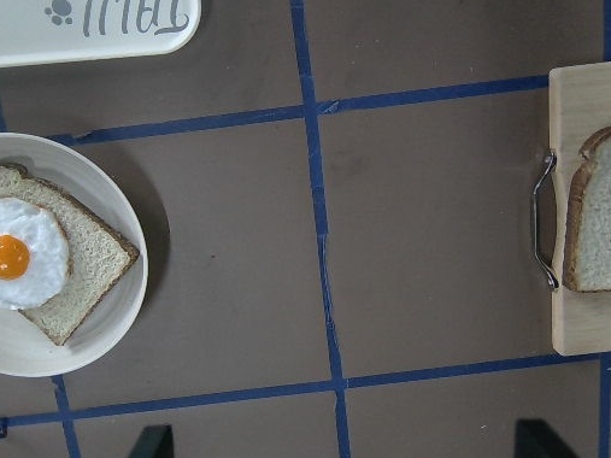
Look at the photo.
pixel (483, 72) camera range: 43.6 centimetres
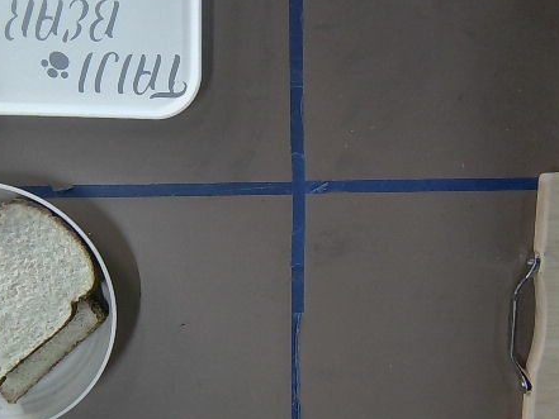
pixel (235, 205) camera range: 45.9 centimetres
